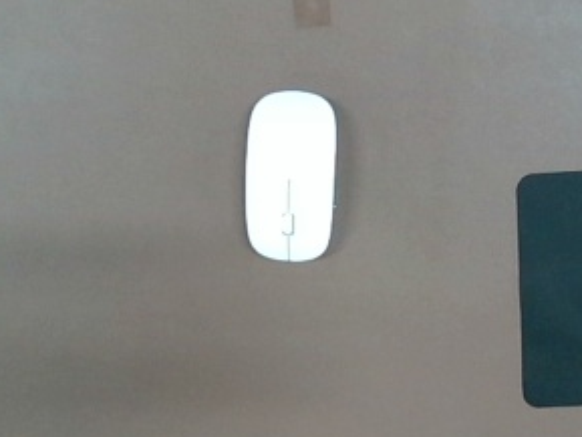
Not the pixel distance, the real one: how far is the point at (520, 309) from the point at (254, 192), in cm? 19.8 cm
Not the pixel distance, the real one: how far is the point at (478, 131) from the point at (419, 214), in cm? 6.7 cm
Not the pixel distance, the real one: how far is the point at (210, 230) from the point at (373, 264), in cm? 11.5 cm
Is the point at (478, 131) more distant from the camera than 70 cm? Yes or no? no
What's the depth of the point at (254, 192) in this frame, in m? 0.524 m
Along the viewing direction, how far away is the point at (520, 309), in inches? 20.7 in
